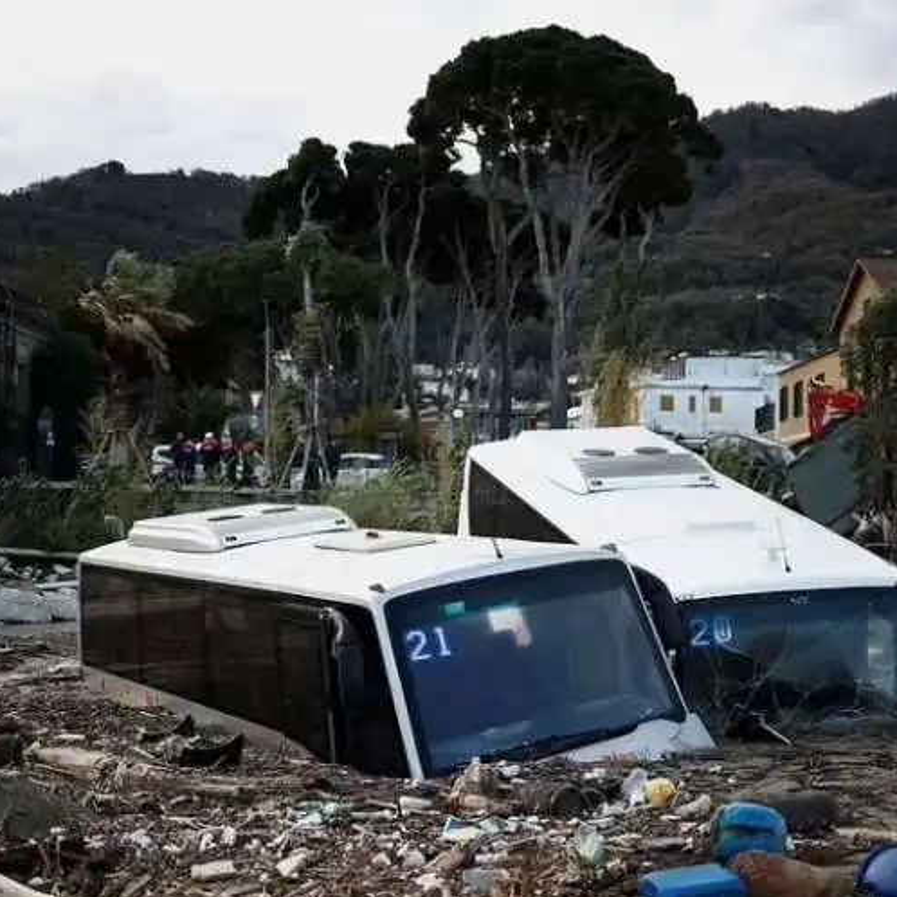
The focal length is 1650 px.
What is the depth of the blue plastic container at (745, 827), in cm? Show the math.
Edge pixels: (712, 831), (788, 831)
Real size ≈ 28.2 cm
Apparent size = 788 − 712 = 76 px
Depth = focal length × real size ÷ apparent size = 1650 × 28.2 ÷ 76 = 612.2 cm
